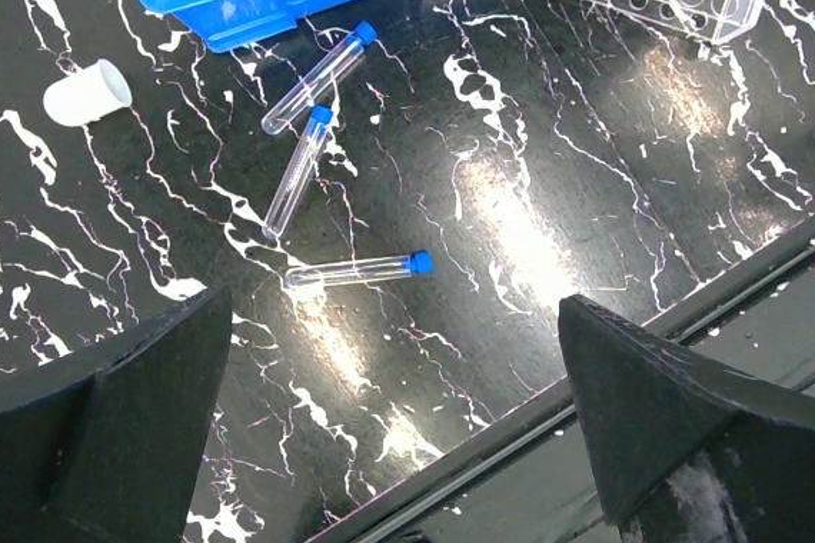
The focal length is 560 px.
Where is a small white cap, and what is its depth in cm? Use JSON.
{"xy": [86, 93], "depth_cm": 31.3}
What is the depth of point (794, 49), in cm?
33.4
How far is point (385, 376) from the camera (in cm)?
34.4
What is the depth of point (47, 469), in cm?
6.9
